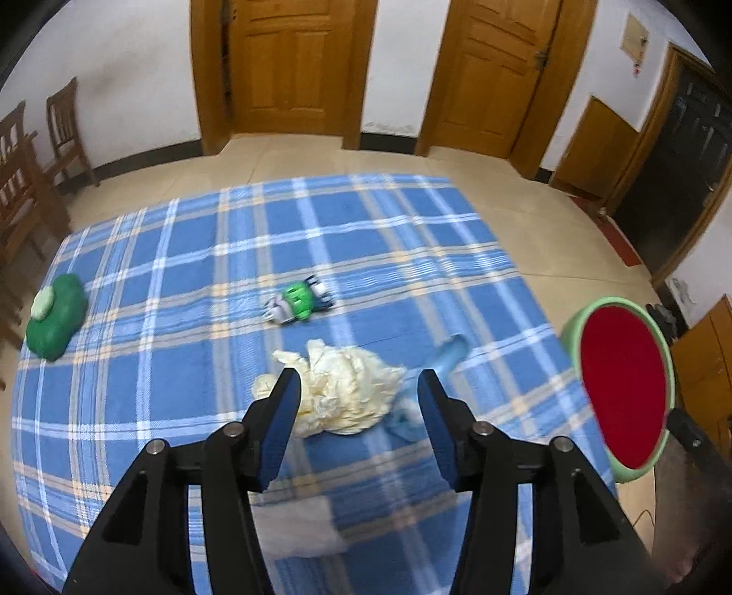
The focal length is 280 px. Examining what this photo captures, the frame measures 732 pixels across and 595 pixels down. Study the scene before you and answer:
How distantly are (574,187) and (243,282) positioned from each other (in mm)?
2622

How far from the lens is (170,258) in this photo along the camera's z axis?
21.8cm

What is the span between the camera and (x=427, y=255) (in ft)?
0.812

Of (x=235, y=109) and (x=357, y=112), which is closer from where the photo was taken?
(x=357, y=112)

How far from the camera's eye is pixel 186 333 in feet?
0.587

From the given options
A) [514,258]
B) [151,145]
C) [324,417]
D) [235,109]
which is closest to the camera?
[324,417]

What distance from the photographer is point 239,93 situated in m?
1.357

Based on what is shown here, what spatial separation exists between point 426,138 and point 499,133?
0.725 metres

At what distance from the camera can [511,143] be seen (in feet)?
5.718

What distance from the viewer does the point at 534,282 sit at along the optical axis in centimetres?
107.0

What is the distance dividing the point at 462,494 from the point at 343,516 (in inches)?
2.87

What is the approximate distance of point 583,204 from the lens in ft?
5.647

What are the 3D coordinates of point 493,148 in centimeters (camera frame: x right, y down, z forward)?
(102.3, -120.1, 178.4)

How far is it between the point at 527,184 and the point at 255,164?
1840 millimetres

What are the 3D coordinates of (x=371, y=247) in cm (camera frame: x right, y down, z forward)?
(0.8, -4.9, 24.6)

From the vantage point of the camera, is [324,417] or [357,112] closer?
[324,417]

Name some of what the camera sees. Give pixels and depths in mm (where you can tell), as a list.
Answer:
- clear bag (293,527)
- blue wrapper (446,357): 175 mm
- pale disc (43,303)
- bin (625,385)
- crumpled cream paper wad (341,396): 139 mm
- green wrapper (298,305): 186 mm

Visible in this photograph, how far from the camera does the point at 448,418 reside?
82 millimetres
